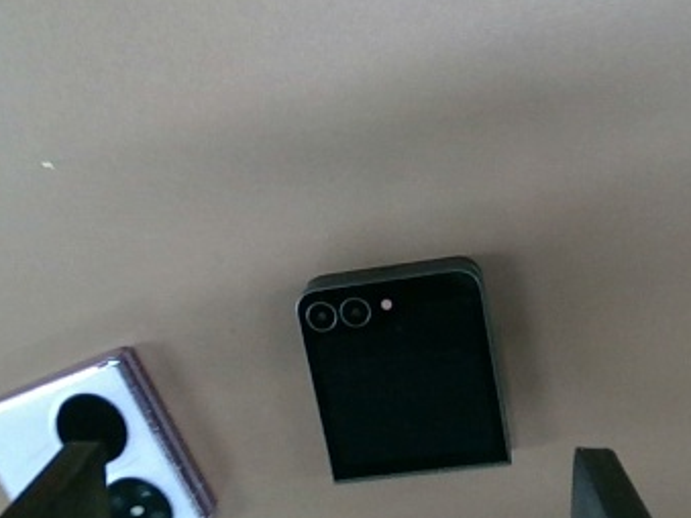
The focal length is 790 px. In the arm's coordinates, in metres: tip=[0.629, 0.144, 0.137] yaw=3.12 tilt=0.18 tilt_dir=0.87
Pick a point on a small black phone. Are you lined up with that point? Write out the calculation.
Small black phone: at (396, 335)
Where the gripper would land: (408, 240)
Gap right in the image ≈ -0.004 m
Gap up in the image ≈ -0.033 m
Image right, in the arm's axes = (cos(yaw), sin(yaw)) = (cos(3.12), sin(3.12)) = (-1.000, 0.022)
Image up, in the arm's axes = (-sin(yaw), cos(yaw)) = (-0.022, -1.000)
Move = gap right × image right + gap up × image up = -0.004 × (-1.000, 0.022) + (-0.033) × (-0.022, -1.000) = (0.005, 0.033) m
New position = tip + move = (0.629, 0.144) + (0.005, 0.033) = (0.634, 0.177) m
Length of the move = √(0.005² + 0.033²) = 0.033 m
Lined up (within 0.02 m)? 0.033 ≥ 0.02, so no
